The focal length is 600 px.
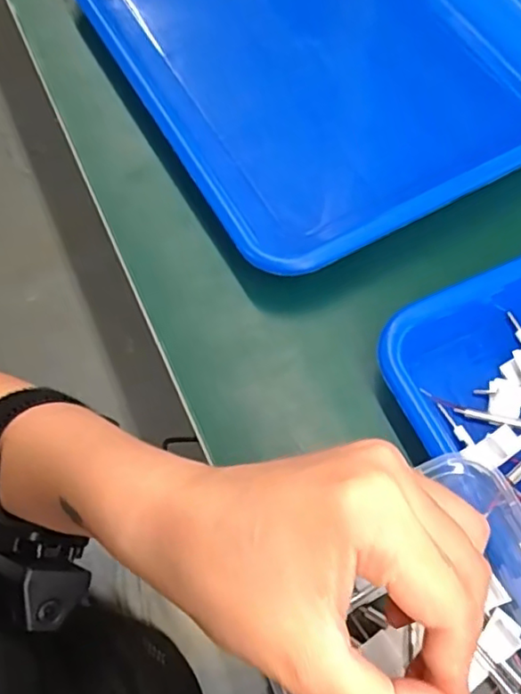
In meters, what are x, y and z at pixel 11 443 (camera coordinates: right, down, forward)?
(-0.108, 0.043, 0.272)

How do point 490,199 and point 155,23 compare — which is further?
point 155,23

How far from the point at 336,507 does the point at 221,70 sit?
0.352 meters

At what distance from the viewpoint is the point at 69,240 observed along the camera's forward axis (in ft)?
4.248

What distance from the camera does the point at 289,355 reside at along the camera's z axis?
1.087ft

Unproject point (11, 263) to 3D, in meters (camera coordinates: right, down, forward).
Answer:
(-0.503, -0.164, 1.306)

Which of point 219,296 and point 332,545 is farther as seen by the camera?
point 219,296

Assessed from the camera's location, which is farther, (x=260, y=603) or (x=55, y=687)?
(x=55, y=687)

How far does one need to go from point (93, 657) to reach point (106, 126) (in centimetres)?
31.9

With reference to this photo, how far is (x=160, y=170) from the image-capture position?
1.287 feet

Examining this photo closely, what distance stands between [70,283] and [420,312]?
1103mm

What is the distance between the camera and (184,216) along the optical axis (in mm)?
377

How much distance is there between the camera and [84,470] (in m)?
0.228

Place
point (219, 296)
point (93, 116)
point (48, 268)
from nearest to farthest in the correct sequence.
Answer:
1. point (219, 296)
2. point (93, 116)
3. point (48, 268)

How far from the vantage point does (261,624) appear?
0.556ft

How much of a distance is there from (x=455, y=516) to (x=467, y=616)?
3.4 centimetres

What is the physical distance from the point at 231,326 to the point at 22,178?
1.203m

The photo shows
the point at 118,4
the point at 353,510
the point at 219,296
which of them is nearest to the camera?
the point at 353,510

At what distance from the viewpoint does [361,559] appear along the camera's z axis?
0.535ft

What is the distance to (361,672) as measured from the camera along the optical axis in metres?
0.164

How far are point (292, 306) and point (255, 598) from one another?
0.658ft

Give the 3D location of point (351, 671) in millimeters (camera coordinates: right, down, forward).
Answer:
(26, 93, 163)

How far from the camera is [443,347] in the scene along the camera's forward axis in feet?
1.031
